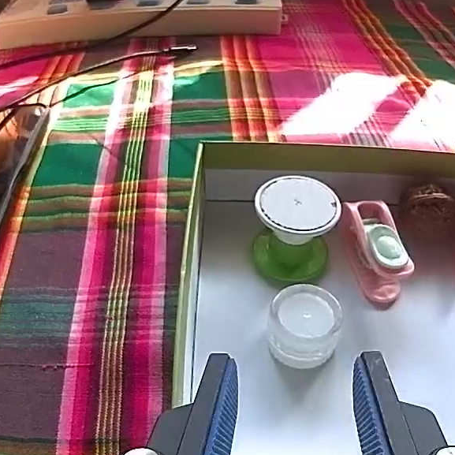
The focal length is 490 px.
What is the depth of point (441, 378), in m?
0.18
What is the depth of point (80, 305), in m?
0.19
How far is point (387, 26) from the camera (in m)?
0.43
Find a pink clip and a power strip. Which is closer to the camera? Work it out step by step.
Pink clip: pixel (374, 250), depth ≈ 19.0 cm
Power strip: pixel (244, 8), depth ≈ 36.0 cm
Depths: 19.0 < 36.0
Closer: pink clip
